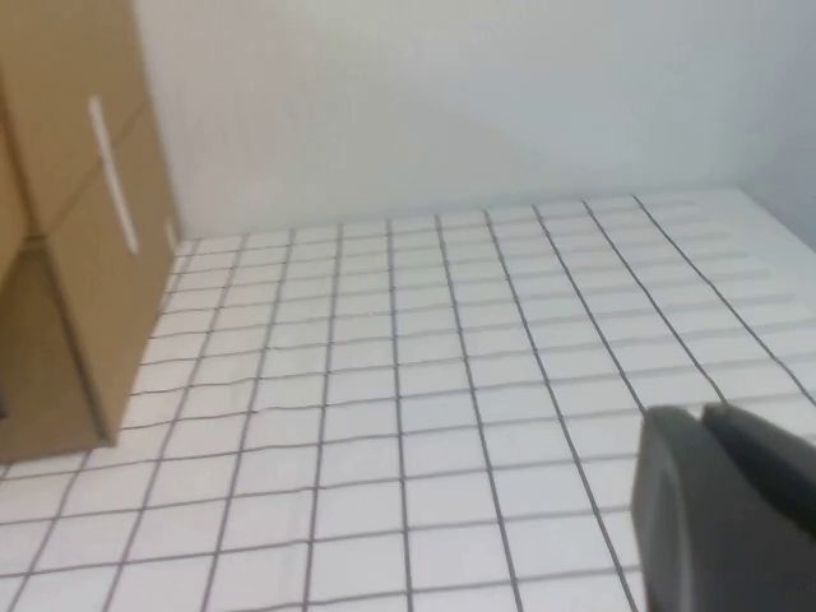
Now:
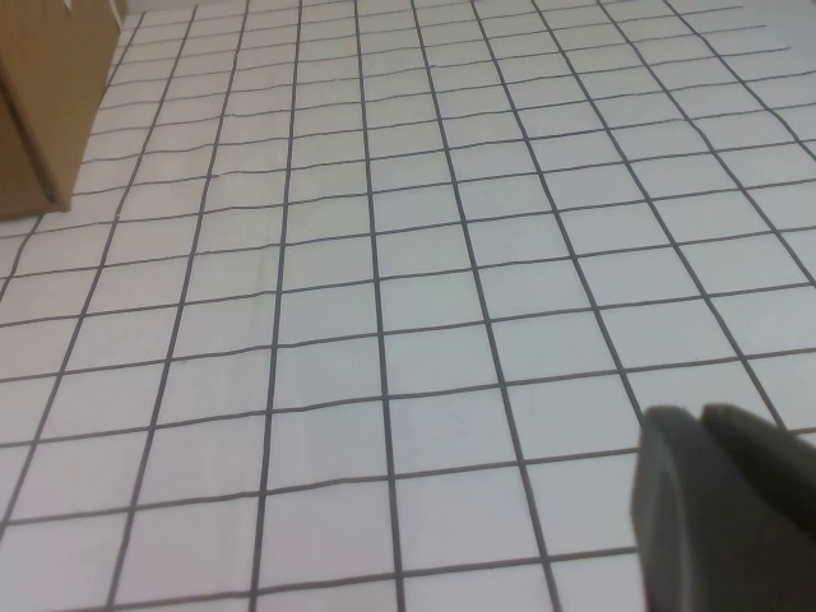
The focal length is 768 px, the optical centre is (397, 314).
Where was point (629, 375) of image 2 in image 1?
out of view
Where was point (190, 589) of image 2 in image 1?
out of view
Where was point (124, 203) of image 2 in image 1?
[169, 439]
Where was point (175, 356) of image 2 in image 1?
out of view
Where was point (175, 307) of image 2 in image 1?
[211, 558]
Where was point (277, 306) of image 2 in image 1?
[309, 561]
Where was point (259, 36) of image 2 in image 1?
[301, 268]
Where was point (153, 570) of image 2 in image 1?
out of view
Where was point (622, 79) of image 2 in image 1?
[636, 327]
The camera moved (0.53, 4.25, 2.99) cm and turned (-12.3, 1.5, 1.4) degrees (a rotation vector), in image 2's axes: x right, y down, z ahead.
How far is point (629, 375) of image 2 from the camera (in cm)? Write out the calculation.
Same point in image 1: out of view, so can't triangulate
Depth ≈ 30.8 cm
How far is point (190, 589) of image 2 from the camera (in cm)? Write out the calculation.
Same point in image 1: out of view, so can't triangulate
Depth ≈ 25.6 cm
